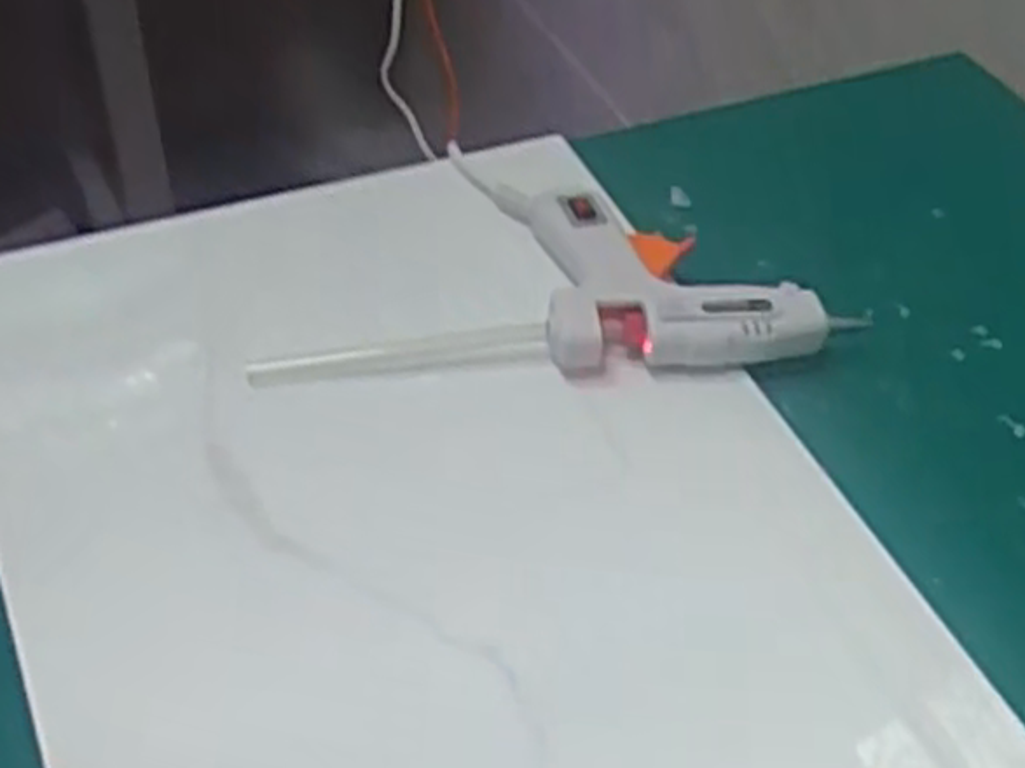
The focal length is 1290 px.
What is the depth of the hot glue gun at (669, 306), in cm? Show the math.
Edges: (448, 143), (861, 327)
Actual size ≈ 20.7 cm
Size in the image = √((861 − 448)² + (327 − 143)²) = 452 px
Distance = focal length × actual size ÷ size in the image = 1290 × 20.7 ÷ 452 = 59.1 cm
